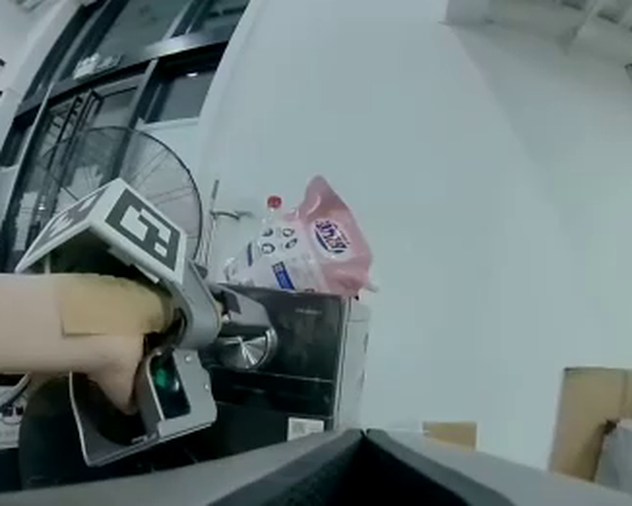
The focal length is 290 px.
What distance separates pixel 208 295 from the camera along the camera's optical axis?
199 millimetres

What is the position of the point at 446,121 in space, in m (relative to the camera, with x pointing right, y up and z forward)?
(0.532, 0.576, 1.127)

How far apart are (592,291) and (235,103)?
1.799 meters

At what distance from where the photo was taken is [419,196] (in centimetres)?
108.3

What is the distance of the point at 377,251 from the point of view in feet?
3.533

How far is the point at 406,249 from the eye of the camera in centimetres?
105.3

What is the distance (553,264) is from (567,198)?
0.992 ft

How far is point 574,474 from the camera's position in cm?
68.2

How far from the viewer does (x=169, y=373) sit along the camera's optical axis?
16.3 cm

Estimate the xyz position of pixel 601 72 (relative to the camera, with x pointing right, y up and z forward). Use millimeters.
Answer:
(1451, 1049, 1012)

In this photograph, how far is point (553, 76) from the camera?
41.93 inches

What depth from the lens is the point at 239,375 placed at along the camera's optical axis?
0.315m

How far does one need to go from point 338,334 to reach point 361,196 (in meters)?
0.892

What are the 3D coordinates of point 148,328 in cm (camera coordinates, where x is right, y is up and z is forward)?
(-10.0, -4.2, 16.2)

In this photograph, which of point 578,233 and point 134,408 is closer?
point 134,408

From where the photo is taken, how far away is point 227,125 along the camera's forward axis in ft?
4.491

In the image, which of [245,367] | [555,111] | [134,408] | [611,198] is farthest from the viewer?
[555,111]

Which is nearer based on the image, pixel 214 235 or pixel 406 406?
pixel 406 406

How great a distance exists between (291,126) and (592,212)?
1349 millimetres

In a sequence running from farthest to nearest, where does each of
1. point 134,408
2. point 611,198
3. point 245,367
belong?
point 611,198
point 245,367
point 134,408

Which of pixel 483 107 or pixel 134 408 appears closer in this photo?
pixel 134 408

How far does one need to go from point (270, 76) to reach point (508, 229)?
1303mm

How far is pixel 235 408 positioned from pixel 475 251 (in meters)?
0.989
